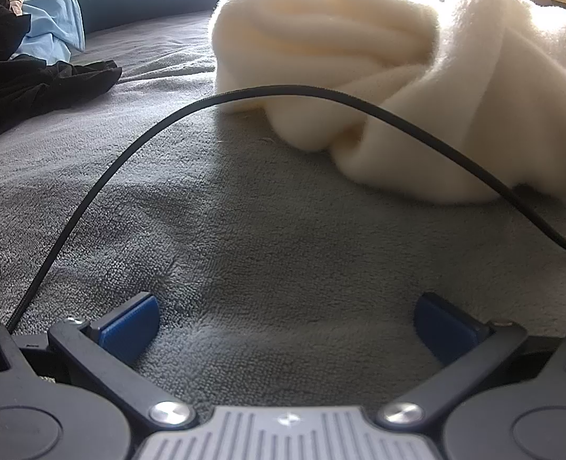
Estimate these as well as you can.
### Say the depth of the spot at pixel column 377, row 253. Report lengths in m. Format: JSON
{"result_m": 0.168}

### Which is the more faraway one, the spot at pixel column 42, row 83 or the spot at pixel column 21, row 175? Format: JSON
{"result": "spot at pixel column 42, row 83"}

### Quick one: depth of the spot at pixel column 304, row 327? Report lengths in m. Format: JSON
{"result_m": 0.138}

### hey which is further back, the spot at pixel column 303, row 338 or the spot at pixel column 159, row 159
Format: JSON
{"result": "spot at pixel column 159, row 159"}

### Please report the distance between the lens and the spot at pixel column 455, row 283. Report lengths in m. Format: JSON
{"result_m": 0.153}

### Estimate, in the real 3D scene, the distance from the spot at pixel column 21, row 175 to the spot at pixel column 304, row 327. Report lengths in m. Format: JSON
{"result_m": 0.223}

